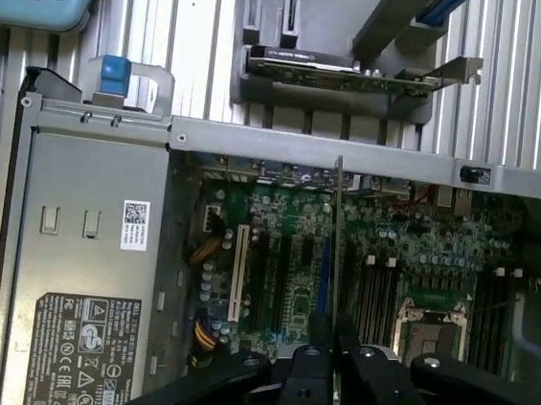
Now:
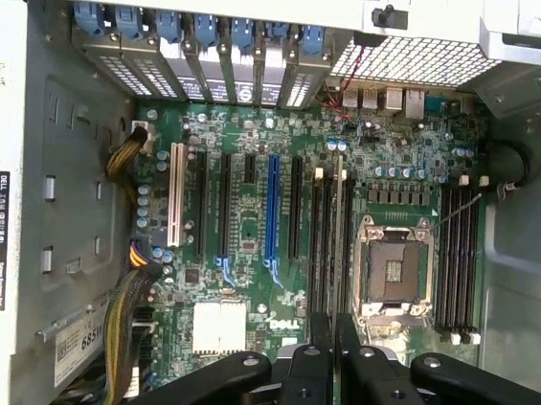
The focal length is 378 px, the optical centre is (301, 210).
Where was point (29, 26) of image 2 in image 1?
[168, 170]
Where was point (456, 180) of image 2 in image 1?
[492, 270]
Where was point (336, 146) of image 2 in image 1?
[387, 234]
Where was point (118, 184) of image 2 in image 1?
[189, 264]
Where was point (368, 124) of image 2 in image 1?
[417, 216]
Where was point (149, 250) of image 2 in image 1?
[209, 321]
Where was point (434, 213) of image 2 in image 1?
[469, 297]
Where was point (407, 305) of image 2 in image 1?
hidden
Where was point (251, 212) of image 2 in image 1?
[304, 289]
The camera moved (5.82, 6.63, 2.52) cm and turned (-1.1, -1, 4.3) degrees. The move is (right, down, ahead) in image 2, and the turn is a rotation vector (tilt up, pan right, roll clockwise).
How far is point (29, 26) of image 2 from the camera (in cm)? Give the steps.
In image 1: (168, 170)
Lens distortion: small
Without the rotation = (168, 170) rotated by (1.1, 1, -4.3) degrees = (172, 173)
Shift in y = 173 − 26 = 147 px
Pixels from centre = 173 − 210 = -37 px
Depth = (focal length × move down − pixels from centre × move ahead) / shift = (378 × 6.63 − (-37) × 2.52) / 147 = (2506.14 − (-93.24)) / 147 = 2599.38 / 147 = 17.7 cm
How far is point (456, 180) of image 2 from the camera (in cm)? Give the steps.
In image 1: (492, 270)
Lens distortion: small
Without the rotation = (492, 270) rotated by (1.1, 1, -4.3) degrees = (504, 248)
Shift in y = 248 − 180 = 68 px
Pixels from centre = 248 − 210 = 38 px
Depth = (focal length × move down − pixels from centre × move ahead) / shift = (378 × 6.63 − 38 × 2.52) / 68 = (2506.14 − 95.76) / 68 = 2410.38 / 68 = 35.4 cm
